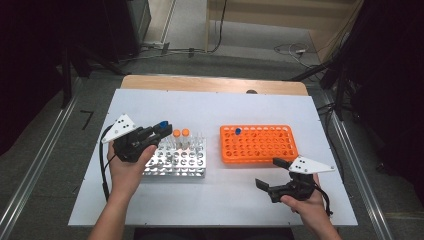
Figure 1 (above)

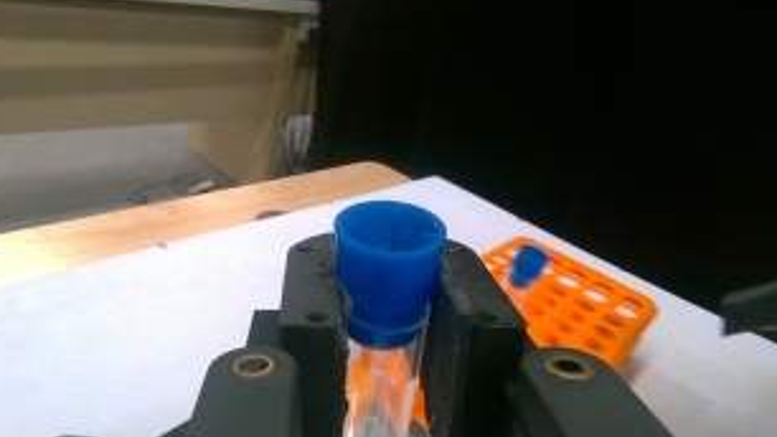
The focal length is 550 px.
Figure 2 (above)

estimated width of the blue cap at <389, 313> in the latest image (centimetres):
1.8
